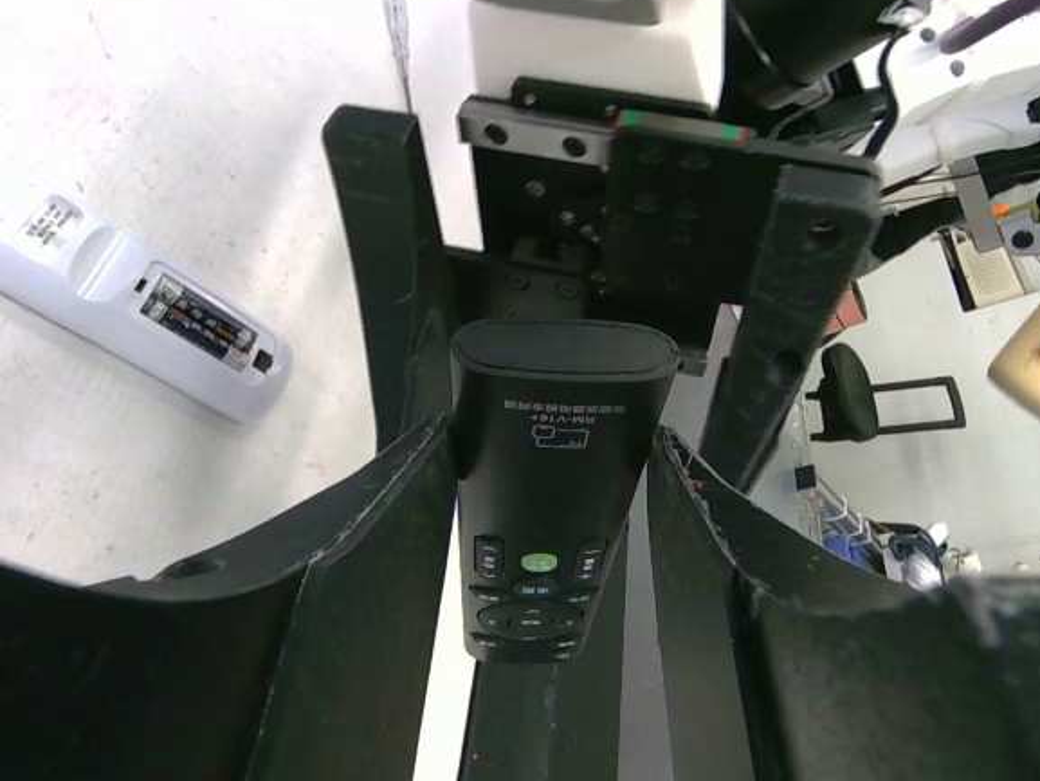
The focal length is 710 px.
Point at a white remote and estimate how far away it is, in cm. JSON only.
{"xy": [74, 267], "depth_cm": 25.4}
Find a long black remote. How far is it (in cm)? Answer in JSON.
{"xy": [559, 397], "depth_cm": 12.0}
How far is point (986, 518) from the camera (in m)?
2.143
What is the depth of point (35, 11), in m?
0.292
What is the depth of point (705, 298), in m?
0.193
